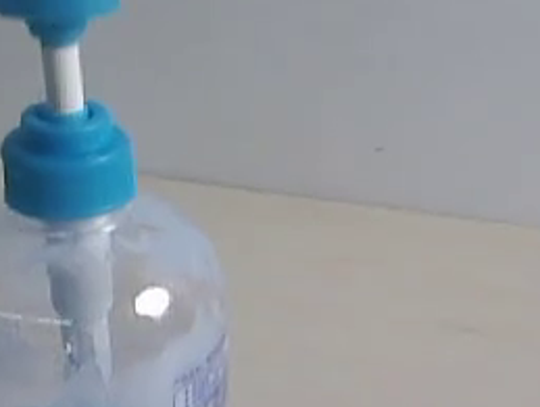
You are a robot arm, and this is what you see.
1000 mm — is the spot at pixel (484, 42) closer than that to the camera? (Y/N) Y
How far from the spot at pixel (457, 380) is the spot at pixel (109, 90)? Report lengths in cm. Approximately 34.6 cm.
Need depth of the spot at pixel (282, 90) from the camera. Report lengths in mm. Close to 710 mm.
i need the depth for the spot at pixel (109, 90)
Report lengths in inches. Its depth is about 29.5 in.
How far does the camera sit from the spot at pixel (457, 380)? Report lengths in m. Close to 0.544 m.
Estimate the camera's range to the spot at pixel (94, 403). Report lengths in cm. Roughly 27.8 cm from the viewpoint.
